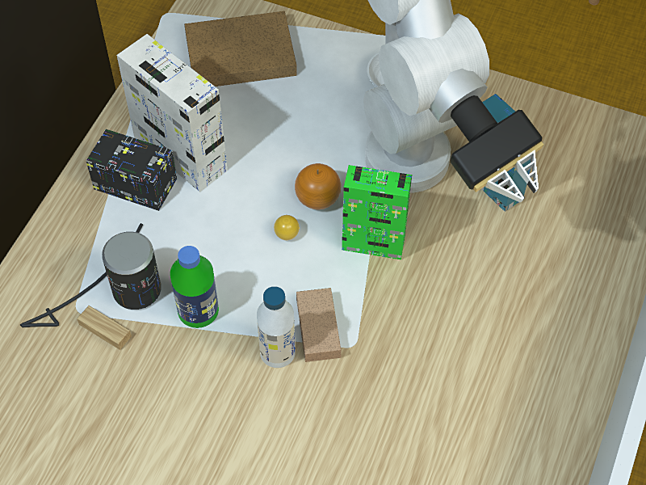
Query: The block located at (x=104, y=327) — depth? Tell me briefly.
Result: The depth of the block located at (x=104, y=327) is 1.71 m.
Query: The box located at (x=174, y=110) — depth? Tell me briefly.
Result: The depth of the box located at (x=174, y=110) is 1.73 m.
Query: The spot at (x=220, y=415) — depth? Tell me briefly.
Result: The depth of the spot at (x=220, y=415) is 1.66 m.
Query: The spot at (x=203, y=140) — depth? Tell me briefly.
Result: The depth of the spot at (x=203, y=140) is 1.78 m.
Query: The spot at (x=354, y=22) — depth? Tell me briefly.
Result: The depth of the spot at (x=354, y=22) is 3.10 m.
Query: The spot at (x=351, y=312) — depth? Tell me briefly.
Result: The depth of the spot at (x=351, y=312) is 1.75 m.
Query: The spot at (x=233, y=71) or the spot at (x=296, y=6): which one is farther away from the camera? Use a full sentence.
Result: Of the spot at (x=233, y=71) and the spot at (x=296, y=6), the camera is farther from the spot at (x=296, y=6).
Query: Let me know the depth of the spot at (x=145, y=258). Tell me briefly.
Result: The spot at (x=145, y=258) is at a depth of 1.67 m.
